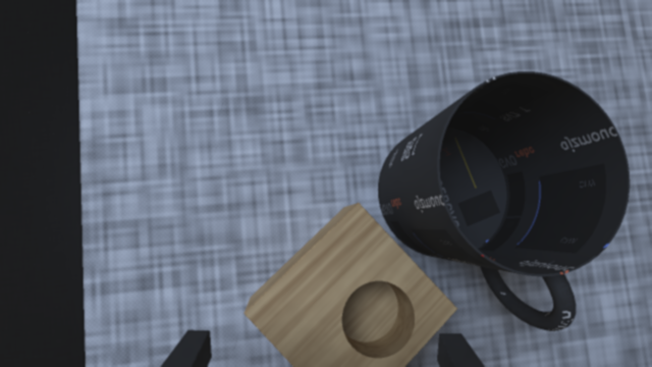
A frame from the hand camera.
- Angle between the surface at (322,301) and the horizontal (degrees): 0
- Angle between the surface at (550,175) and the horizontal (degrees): 90
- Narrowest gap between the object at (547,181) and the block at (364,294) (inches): 0.5
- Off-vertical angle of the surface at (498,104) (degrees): 0
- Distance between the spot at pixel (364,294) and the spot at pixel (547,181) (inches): 5.2
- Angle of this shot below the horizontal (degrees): 80
